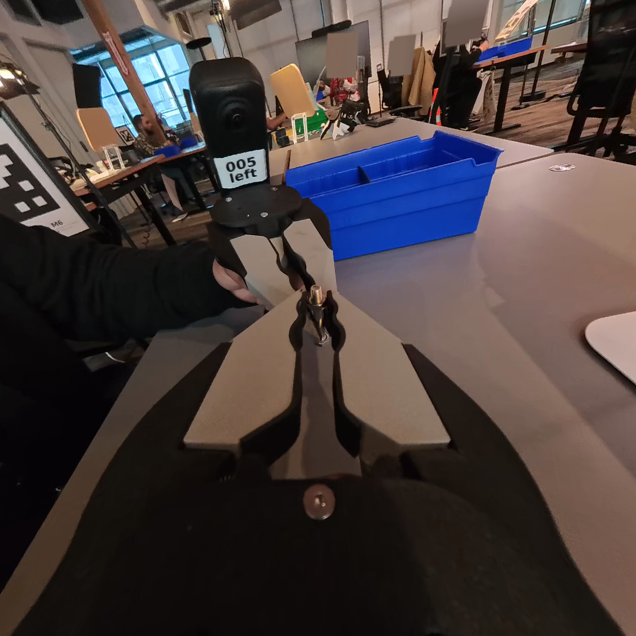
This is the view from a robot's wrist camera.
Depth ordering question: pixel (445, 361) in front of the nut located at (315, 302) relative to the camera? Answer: No
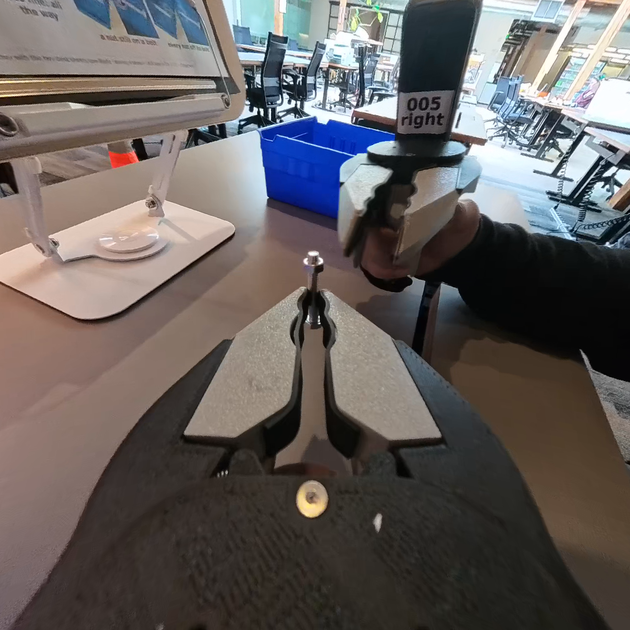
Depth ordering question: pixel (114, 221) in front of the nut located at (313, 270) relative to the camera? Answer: No
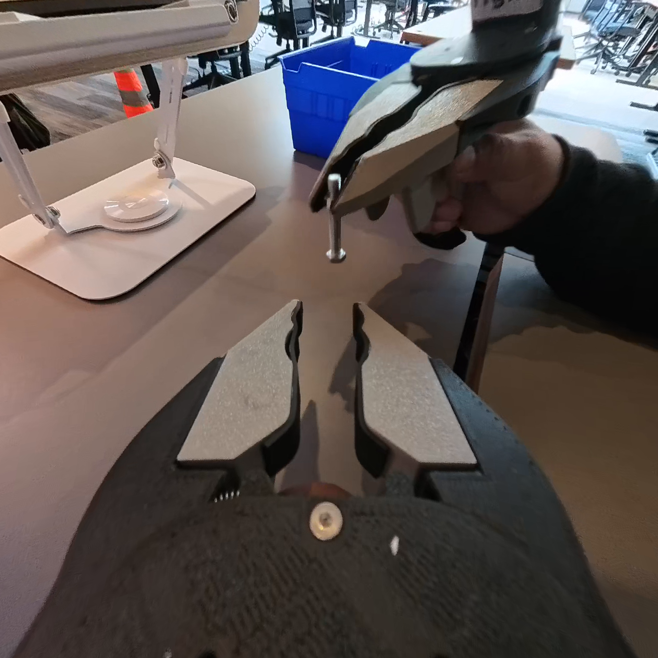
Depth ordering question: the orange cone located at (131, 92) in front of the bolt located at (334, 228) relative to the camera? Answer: No
